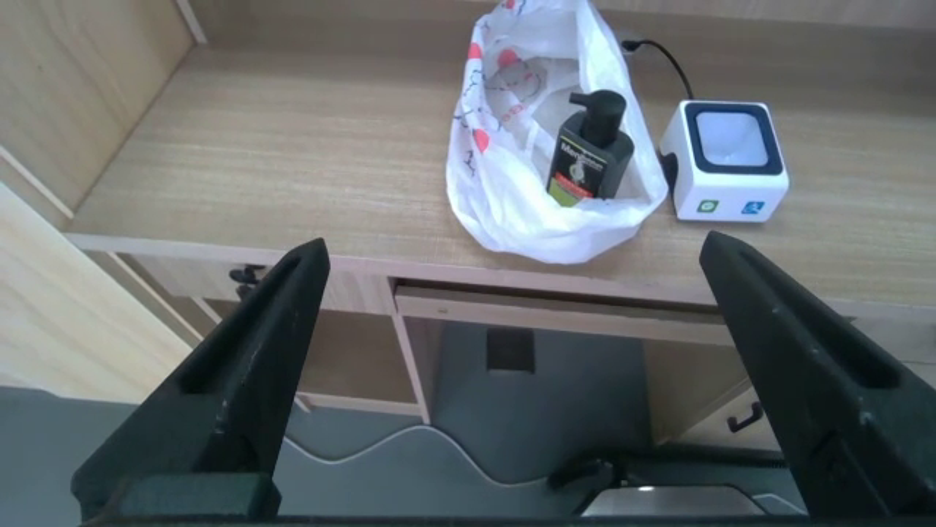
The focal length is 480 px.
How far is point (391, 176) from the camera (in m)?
0.51
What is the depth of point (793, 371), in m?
0.10
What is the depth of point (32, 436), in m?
1.06
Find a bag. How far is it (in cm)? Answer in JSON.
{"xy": [503, 132], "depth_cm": 45.5}
